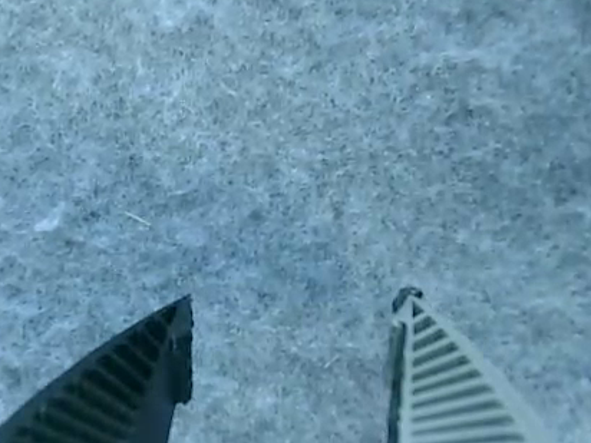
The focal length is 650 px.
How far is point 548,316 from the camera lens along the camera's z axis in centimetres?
14.3

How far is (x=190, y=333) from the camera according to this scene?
11.9 cm

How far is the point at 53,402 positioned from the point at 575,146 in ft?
0.374

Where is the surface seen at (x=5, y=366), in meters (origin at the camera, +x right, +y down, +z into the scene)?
(-0.068, 0.034, 0.148)

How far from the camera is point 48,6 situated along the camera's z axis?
14.3 centimetres

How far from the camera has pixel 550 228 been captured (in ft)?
0.469

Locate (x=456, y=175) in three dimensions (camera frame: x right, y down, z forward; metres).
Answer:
(0.034, -0.010, 0.143)

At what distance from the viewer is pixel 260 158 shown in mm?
144

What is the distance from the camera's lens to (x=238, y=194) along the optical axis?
5.67 inches

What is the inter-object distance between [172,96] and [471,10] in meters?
0.066

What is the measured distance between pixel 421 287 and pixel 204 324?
4.9cm

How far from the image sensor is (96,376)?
0.102 m

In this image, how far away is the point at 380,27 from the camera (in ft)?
0.465

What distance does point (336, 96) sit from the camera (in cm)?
14.3

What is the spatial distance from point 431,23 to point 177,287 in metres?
0.080

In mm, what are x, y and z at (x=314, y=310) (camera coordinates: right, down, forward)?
(4, 20, 145)

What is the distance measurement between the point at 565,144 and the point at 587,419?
58mm

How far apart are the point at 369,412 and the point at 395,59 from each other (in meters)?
0.077
